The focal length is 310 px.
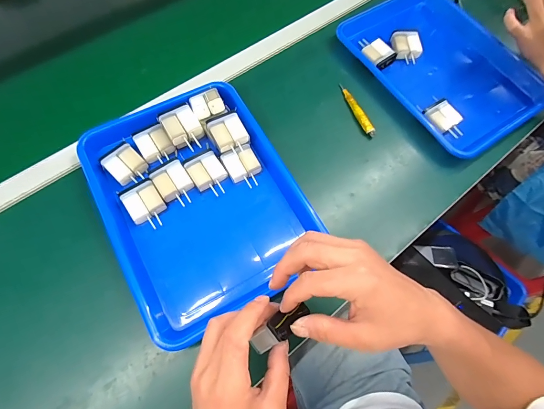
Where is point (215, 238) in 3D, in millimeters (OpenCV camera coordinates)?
(-79, 47, 432)

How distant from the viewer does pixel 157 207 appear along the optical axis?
0.42 metres

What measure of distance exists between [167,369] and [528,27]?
0.71 metres

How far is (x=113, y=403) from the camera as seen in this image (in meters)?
0.36

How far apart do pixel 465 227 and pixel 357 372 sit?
2.984 ft

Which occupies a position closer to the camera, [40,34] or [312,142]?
[312,142]

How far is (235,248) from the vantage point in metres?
0.43

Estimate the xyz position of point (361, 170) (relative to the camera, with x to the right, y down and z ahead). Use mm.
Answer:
(142, -54, 492)

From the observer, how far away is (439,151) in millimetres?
510

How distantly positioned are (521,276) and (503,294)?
1.693 feet

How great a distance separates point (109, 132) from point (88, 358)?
30.7cm

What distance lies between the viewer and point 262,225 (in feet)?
1.45

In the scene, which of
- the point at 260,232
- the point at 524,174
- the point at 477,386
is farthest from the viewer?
the point at 524,174

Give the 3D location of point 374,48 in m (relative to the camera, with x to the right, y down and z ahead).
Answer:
(0.184, -0.280, 0.559)

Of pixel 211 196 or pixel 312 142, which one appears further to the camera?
pixel 312 142

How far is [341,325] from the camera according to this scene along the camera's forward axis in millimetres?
257

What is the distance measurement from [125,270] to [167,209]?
0.310 feet

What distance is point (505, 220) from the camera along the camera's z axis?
86.2 cm

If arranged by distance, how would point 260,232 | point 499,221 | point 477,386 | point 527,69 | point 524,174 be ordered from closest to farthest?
point 477,386, point 260,232, point 527,69, point 524,174, point 499,221

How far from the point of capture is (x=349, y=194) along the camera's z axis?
48.1 cm

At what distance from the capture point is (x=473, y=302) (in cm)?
67.5

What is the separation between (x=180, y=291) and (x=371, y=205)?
0.30 m

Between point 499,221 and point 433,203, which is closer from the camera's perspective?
point 433,203
